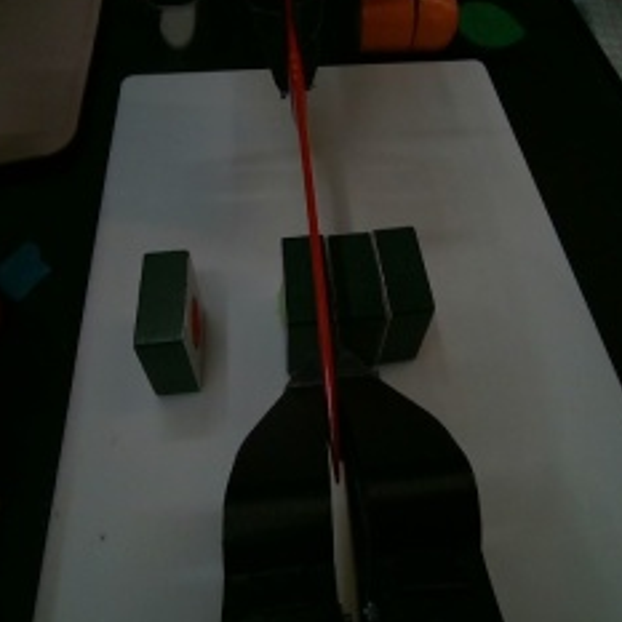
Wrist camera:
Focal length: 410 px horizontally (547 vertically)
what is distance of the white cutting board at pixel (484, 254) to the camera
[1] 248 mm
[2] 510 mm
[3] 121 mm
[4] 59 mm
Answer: 1
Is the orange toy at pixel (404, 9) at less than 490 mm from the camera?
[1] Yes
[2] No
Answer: 1
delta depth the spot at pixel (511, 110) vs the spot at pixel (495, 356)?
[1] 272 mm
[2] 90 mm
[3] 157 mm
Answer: 2
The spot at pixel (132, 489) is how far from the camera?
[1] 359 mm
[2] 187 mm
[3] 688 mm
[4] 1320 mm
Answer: 2
